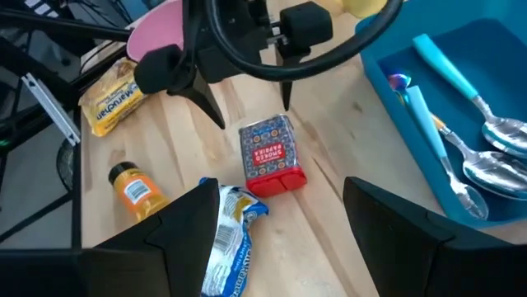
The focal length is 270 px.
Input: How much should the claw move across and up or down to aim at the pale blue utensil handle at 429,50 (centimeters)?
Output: right: 19.6 cm, then up: 5.1 cm
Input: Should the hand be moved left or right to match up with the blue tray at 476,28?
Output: right
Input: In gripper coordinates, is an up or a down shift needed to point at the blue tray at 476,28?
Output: up
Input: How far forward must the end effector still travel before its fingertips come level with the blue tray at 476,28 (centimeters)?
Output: about 27.2 cm
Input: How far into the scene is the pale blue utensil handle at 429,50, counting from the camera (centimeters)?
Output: about 33.0 cm
